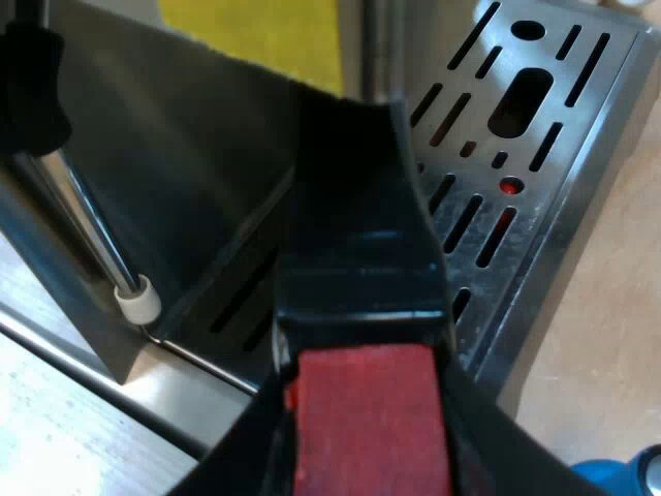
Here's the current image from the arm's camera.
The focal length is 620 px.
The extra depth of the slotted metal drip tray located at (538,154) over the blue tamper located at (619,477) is 9 centimetres.
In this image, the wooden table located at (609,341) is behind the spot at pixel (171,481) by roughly 23 centimetres.
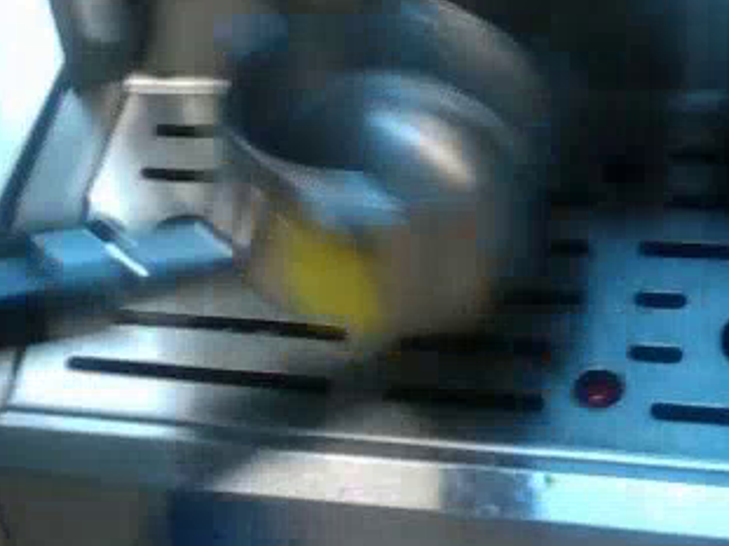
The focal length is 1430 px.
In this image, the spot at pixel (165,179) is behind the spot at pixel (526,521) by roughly 8 centimetres.
